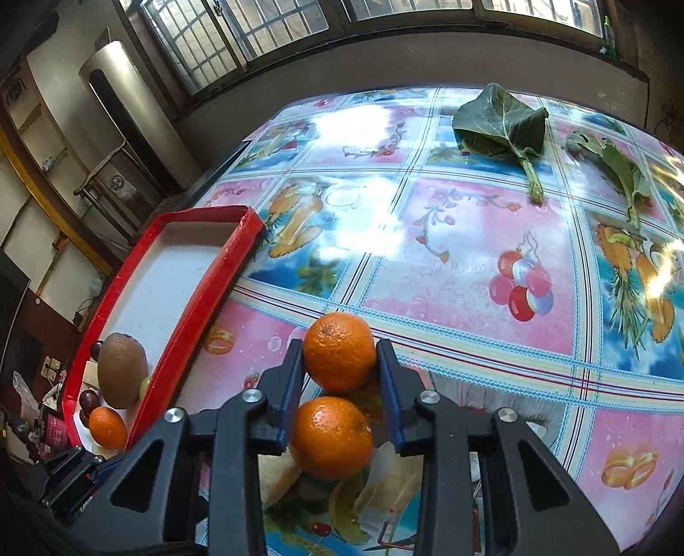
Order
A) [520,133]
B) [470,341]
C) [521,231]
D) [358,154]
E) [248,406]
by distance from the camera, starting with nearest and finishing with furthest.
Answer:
[248,406] < [470,341] < [521,231] < [520,133] < [358,154]

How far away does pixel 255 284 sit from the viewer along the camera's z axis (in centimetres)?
18.5

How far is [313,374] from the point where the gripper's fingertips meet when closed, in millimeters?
28

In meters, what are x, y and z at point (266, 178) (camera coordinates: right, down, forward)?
(-0.084, -0.119, 0.280)

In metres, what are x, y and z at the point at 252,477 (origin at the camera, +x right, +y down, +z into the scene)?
(-0.021, 0.048, 0.049)

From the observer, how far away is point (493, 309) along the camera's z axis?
0.384 ft

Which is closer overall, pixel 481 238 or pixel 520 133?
pixel 481 238

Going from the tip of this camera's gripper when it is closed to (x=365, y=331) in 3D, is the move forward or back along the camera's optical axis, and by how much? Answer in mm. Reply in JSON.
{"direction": "back", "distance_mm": 23}

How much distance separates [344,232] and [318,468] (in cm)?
14.9

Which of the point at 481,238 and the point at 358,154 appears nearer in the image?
the point at 481,238

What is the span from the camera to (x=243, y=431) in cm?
6.1

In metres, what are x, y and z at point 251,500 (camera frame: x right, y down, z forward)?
(-0.019, 0.048, 0.040)

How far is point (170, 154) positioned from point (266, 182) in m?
1.61

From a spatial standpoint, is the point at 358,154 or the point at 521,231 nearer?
the point at 521,231

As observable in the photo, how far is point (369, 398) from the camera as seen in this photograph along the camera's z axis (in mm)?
113

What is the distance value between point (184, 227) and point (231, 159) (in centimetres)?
17.6

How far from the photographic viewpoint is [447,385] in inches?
4.16

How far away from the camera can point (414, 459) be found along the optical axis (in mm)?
91

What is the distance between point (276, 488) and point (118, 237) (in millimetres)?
1957

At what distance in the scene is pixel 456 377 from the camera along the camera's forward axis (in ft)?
0.35

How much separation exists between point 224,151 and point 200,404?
1.77 meters

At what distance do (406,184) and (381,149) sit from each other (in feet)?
0.24

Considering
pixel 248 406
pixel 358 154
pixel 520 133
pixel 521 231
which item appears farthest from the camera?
pixel 358 154

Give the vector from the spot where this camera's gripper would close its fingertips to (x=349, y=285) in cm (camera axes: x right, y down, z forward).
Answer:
(0.5, -3.4, 2.7)

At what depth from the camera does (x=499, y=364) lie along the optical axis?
10.2 cm

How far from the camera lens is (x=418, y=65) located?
0.72 meters

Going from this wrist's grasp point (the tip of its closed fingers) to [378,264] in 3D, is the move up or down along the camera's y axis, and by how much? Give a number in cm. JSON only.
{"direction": "up", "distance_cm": 4.7}
